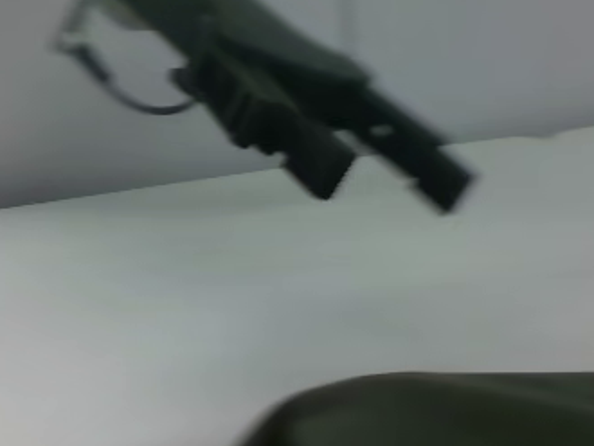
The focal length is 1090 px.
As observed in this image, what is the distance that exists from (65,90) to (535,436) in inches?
19.74

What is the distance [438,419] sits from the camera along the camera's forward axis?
48.9 cm

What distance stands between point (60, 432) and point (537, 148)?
52.5 centimetres

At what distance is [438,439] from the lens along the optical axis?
0.475 m

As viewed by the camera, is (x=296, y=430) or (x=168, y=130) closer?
(x=296, y=430)

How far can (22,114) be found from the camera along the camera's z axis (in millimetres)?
840

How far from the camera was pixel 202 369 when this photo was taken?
0.560m

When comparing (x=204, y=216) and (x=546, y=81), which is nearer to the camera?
(x=204, y=216)

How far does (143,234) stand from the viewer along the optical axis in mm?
756

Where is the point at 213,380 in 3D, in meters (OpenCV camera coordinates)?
(-0.042, 0.078, 0.548)

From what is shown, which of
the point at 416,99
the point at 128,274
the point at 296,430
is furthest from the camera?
the point at 416,99

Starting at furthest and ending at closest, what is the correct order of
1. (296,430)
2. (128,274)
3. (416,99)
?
(416,99), (128,274), (296,430)

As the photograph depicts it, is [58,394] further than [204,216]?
No

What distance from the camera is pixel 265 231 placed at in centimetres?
74.7

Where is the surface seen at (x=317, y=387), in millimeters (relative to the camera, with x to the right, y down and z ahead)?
(9, 76, 515)

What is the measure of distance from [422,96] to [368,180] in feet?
0.420

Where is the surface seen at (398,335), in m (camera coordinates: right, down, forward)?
(0.053, 0.058, 0.578)

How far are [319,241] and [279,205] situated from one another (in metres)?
0.086

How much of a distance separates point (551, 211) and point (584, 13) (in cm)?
27.6

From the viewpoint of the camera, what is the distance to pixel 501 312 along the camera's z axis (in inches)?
23.65

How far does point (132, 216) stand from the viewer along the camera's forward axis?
795mm

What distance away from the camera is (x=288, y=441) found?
47.4 cm

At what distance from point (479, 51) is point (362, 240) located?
0.291m
